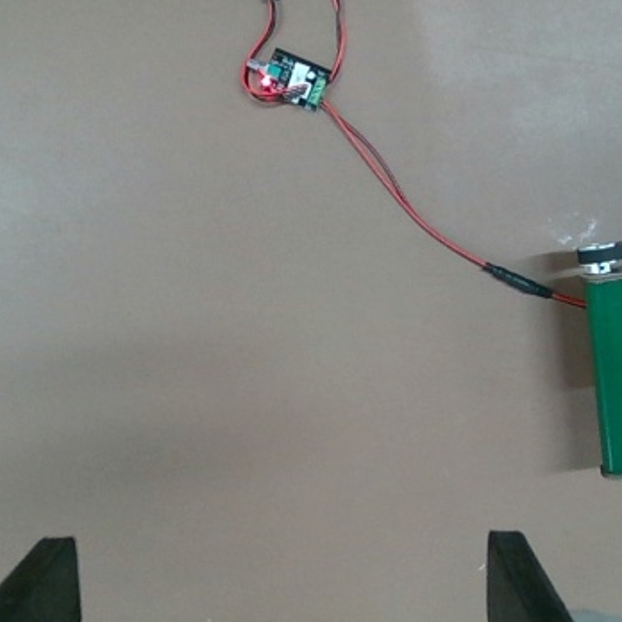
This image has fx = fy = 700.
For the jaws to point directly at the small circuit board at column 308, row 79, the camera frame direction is up.
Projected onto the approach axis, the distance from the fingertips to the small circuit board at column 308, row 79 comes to 401 mm.
